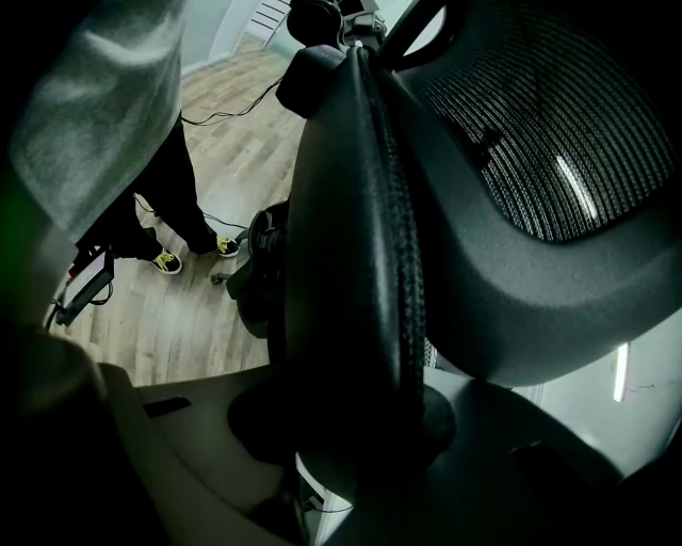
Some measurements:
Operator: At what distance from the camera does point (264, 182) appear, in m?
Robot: 1.016 m from the camera.
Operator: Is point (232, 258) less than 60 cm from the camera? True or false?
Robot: false
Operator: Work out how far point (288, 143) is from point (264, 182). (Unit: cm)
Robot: Roughly 53.9 cm in a straight line.
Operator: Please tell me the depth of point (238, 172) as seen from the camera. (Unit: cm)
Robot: Around 88.5 cm.
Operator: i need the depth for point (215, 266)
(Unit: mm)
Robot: The camera is 766 mm from point (215, 266).
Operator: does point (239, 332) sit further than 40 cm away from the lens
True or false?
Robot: true
